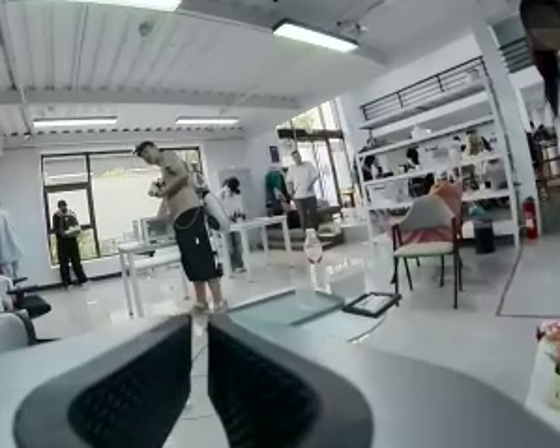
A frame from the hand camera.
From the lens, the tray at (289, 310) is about 0.9 meters away.
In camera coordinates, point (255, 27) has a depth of 2.3 meters.
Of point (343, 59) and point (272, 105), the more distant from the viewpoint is point (272, 105).
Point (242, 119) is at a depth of 4.9 meters.
